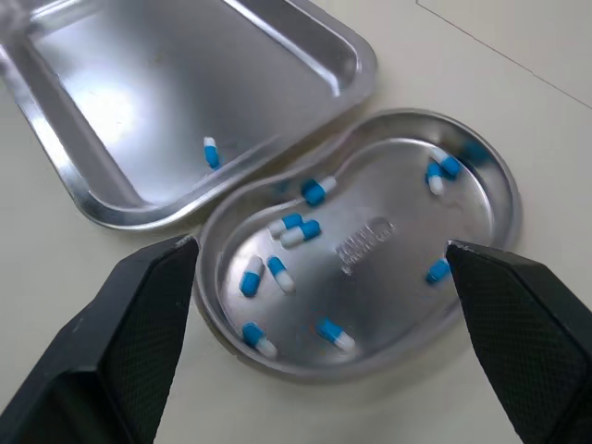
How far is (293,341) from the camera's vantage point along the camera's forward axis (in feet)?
0.578

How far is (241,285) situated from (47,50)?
0.904ft

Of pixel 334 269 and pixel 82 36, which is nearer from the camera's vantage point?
pixel 334 269

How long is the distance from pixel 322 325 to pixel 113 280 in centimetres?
12.5

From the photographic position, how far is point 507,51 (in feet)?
0.914

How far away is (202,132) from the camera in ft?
0.820

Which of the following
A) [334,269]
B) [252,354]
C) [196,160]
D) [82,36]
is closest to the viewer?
[252,354]

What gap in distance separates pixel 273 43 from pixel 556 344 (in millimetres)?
293

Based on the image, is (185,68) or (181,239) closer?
(181,239)

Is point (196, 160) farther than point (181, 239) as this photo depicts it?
Yes

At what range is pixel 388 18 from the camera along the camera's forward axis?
309mm

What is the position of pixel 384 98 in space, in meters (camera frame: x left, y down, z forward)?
(-0.063, -0.091, 0.261)

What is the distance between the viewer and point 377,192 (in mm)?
217

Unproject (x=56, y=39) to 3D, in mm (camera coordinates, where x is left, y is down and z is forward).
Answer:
(207, -159, 309)

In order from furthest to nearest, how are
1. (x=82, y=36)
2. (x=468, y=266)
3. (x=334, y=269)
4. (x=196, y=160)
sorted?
(x=82, y=36)
(x=196, y=160)
(x=334, y=269)
(x=468, y=266)

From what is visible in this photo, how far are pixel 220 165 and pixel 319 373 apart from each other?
14.3 cm

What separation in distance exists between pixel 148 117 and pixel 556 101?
289 millimetres

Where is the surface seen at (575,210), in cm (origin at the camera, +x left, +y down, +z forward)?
(-16.1, -0.8, 20.6)

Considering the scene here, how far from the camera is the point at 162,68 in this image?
28.2 centimetres

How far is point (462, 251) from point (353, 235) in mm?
111

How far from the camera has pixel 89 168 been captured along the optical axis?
221 mm

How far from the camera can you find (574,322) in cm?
6.1

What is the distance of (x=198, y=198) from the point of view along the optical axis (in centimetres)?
19.5
